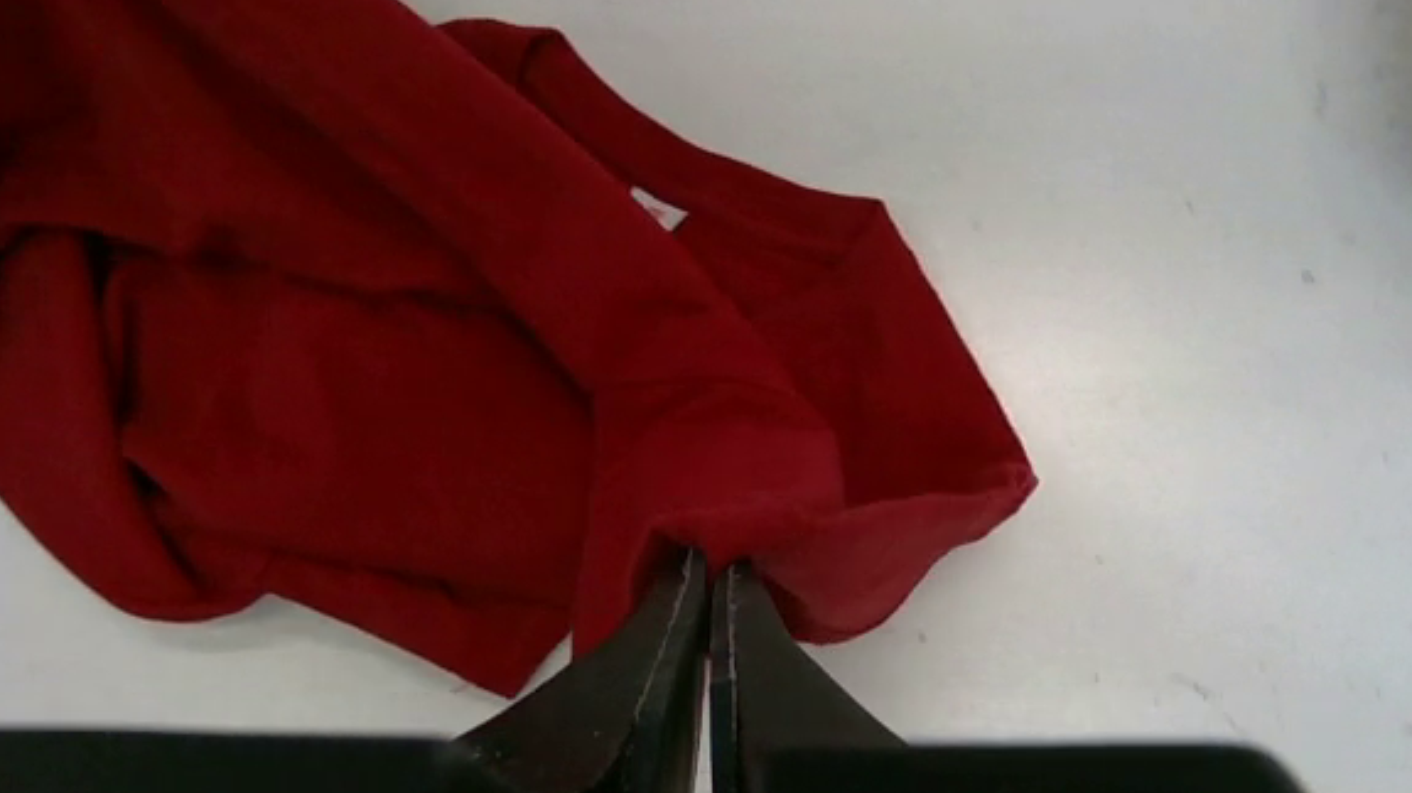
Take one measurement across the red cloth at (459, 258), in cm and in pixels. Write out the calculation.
Real span: about 22.8 cm
Edge pixels: (289, 597), (566, 47)
Apparent span = sqrt((566 - 289)^2 + (597 - 47)^2) = 616 px
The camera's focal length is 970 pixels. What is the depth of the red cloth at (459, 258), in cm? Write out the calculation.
Distance = focal length * real span / apparent span = 970 * 22.8 / 616 = 35.9 cm
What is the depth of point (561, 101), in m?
0.356
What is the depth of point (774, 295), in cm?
35.6
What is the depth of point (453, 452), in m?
0.347
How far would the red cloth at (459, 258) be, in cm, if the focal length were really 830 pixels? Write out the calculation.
Distance = focal length * real span / apparent span = 830 * 22.8 / 616 = 30.7 cm
